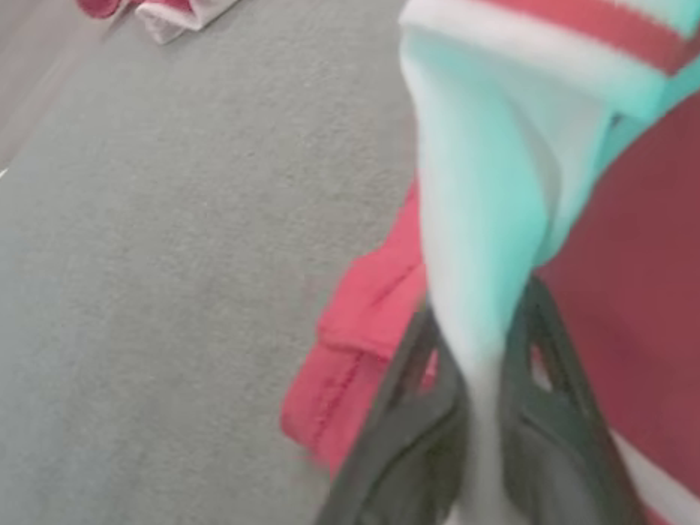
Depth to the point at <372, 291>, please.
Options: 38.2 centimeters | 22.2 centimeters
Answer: 22.2 centimeters
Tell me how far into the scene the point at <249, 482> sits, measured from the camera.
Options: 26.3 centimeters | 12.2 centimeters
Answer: 26.3 centimeters
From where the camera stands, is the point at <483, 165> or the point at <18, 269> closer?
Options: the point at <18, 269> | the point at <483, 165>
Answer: the point at <483, 165>
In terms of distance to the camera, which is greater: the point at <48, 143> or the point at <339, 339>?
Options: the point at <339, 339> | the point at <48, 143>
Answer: the point at <48, 143>
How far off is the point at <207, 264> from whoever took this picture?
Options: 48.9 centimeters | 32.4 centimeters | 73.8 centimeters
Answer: 32.4 centimeters
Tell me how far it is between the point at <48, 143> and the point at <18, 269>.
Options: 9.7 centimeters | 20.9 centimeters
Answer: 9.7 centimeters
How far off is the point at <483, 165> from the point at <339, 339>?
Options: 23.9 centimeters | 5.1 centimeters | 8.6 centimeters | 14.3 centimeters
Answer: 14.3 centimeters
